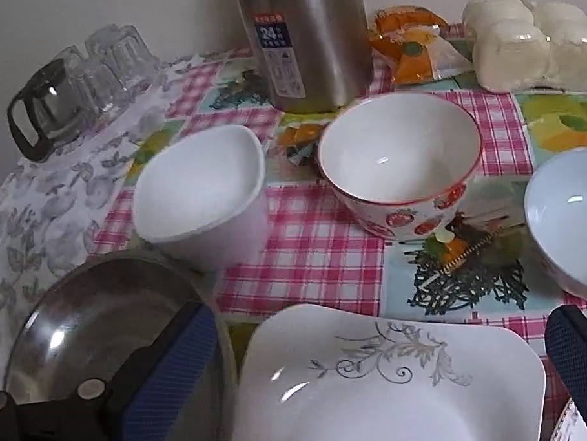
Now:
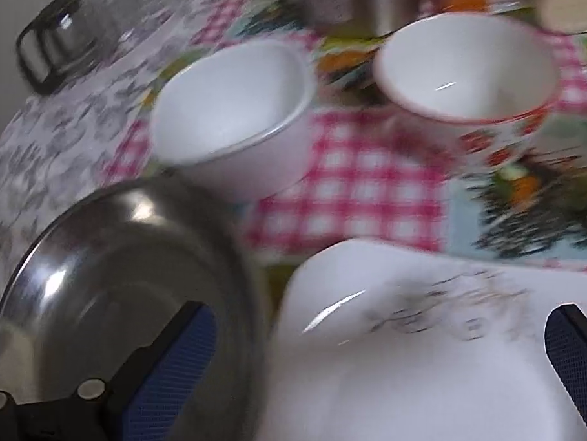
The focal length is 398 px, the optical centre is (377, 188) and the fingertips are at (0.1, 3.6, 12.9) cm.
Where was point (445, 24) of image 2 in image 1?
[379, 107]
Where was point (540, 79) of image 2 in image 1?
[465, 151]
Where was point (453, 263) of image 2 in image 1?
[383, 321]
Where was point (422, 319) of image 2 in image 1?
[360, 367]
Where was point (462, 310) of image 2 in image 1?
[392, 359]
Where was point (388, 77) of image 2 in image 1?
[326, 164]
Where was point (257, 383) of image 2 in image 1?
[226, 421]
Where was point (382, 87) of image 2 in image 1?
[323, 171]
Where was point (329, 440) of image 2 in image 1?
out of view
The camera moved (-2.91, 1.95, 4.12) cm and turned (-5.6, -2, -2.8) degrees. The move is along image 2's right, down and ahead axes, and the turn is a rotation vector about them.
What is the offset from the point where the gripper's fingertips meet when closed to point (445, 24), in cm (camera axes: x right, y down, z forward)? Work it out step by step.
Match in image 1: (379, 107)
Lens distortion: too large to triangulate
Estimated depth ≈ 25.6 cm
Right of the camera ≈ 4.8 cm
Down from the camera ≈ -11.3 cm
From the fingertips = (right, down, depth) - fingertips = (4.8, -11.3, 25.6) - (0.1, 3.6, 12.9) = (4.7, -14.9, 12.7) cm
Between the fingers? no
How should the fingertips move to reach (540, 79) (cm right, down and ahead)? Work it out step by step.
Match in image 1: (465, 151)
Lens distortion: too large to triangulate
Estimated depth ≈ 22.7 cm
Right of the camera ≈ 10.2 cm
Down from the camera ≈ -6.8 cm
From the fingertips = (right, down, depth) - fingertips = (10.2, -6.8, 22.7) - (0.1, 3.6, 12.9) = (10.1, -10.4, 9.8) cm
Between the fingers? no
